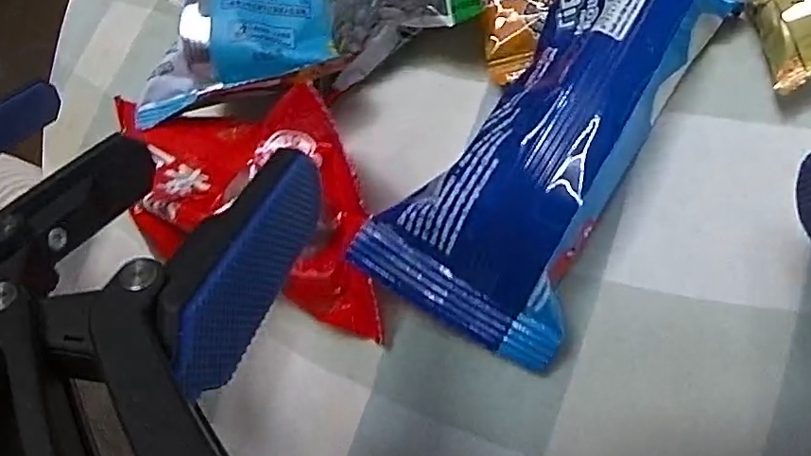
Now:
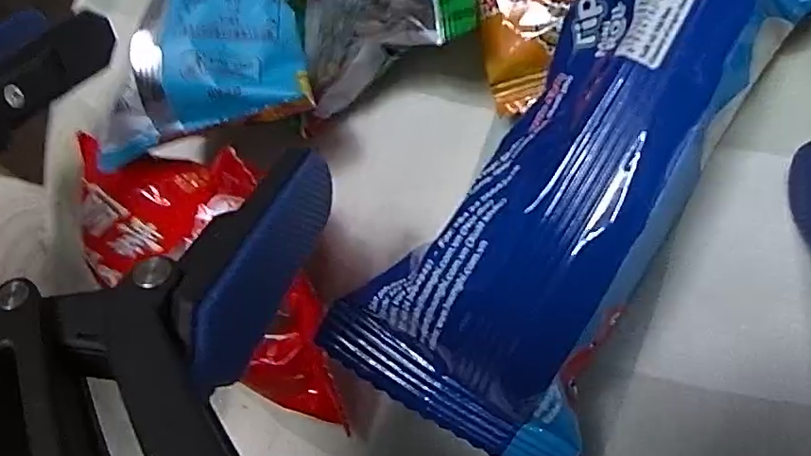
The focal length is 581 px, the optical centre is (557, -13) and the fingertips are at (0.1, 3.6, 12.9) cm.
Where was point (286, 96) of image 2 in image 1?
[323, 58]
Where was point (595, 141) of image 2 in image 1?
[571, 99]
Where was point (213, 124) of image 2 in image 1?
[252, 83]
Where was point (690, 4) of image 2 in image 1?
out of view
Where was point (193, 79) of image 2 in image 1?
[239, 44]
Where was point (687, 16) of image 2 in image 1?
[643, 5]
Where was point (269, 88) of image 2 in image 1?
[306, 53]
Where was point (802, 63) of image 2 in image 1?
[730, 49]
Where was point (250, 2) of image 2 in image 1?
out of view
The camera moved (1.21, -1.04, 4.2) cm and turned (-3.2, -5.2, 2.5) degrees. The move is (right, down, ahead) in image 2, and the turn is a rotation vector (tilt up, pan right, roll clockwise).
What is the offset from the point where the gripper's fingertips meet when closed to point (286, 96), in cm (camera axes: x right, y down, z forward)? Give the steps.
Match in image 1: (323, 58)
Lens distortion: large, but it has little effect on this depth
Without the rotation = (323, 58) rotated by (3.2, 5.2, -2.5) degrees = (386, 32)
Shift in x = 386 - 286 = 100 px
Pixels from centre = 386 - 557 = -171 px
Depth = (focal length · move right - pixels from centre · move ahead) / shift = (581 · 1.21 - (-171) · 4.2) / 100 = (703.01 - (-718.2)) / 100 = 1421.21 / 100 = 14.2 cm
Right of the camera ≈ -7.3 cm
Down from the camera ≈ 2.9 cm
Offset = (right, down, depth) - fingertips = (-7.3, 2.9, 14.2) - (0.1, 3.6, 12.9) = (-7.4, -0.7, 1.3) cm
Between the fingers? no
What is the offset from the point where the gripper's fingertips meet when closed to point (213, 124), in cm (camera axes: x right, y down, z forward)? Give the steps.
Match in image 1: (252, 83)
Lens distortion: too large to triangulate
Depth by eye ≈ 13.5 cm
Right of the camera ≈ -9.4 cm
Down from the camera ≈ 3.7 cm
Offset = (right, down, depth) - fingertips = (-9.4, 3.7, 13.5) - (0.1, 3.6, 12.9) = (-9.5, 0.1, 0.6) cm
Between the fingers? no
